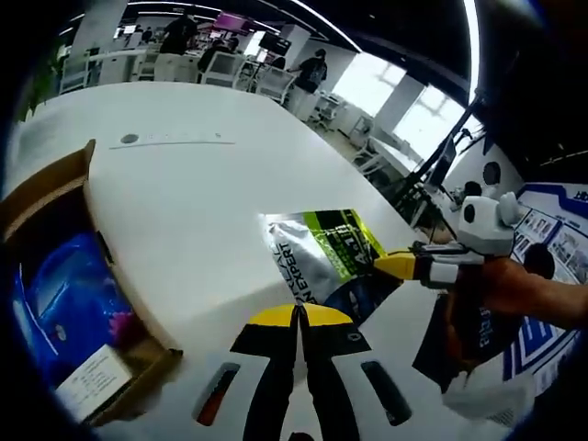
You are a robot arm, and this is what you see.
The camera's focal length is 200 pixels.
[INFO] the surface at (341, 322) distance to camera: 8.1cm
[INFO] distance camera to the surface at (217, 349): 14.1cm
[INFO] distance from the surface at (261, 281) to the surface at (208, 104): 60.9cm
